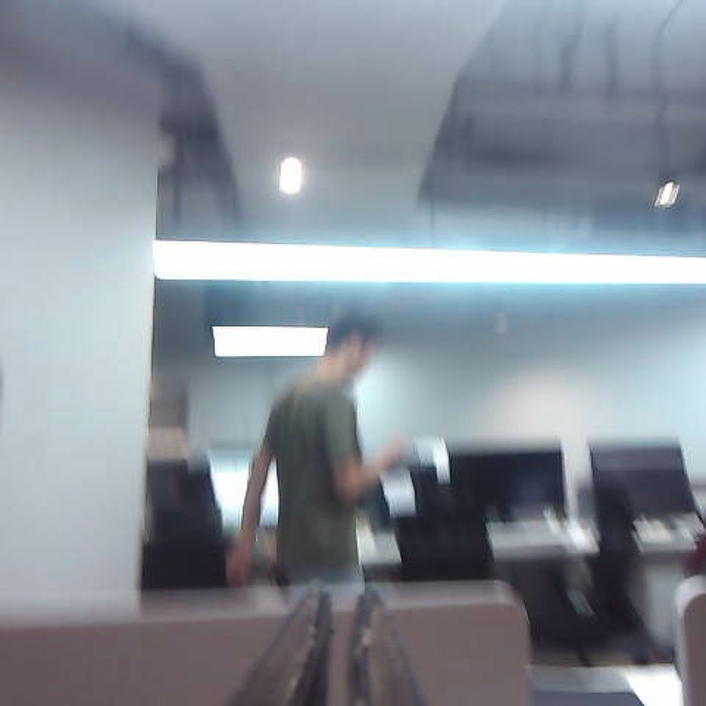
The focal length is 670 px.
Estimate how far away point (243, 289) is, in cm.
548.8
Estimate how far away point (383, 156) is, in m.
3.686
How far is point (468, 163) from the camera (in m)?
3.952
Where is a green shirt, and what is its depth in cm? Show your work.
Pixel: (314, 419)
Endpoints: (312, 381), (312, 568)
Apparent span = 568 − 381 = 187 px
Actual span ≈ 64.3 cm
Depth = focal length × actual span ÷ apparent span = 670 × 64.3 ÷ 187 = 230.4 cm
